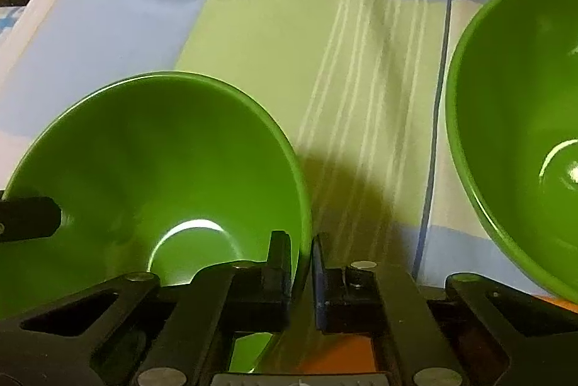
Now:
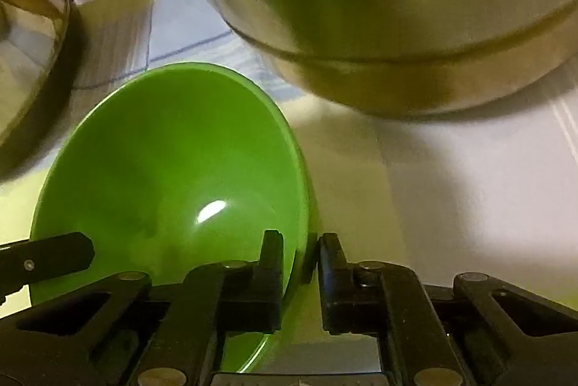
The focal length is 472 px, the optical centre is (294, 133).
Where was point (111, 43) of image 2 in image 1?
out of view
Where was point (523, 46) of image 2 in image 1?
out of view
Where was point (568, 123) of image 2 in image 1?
out of view
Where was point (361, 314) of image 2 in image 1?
on the gripper
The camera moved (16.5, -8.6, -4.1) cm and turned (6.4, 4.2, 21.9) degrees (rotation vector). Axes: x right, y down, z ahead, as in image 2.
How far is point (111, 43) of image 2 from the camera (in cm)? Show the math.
Same point in image 1: out of view, so can't triangulate
Depth by eye: about 41.8 cm
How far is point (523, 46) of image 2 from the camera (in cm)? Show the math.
Same point in image 1: out of view, so can't triangulate
Depth by eye: about 18.0 cm
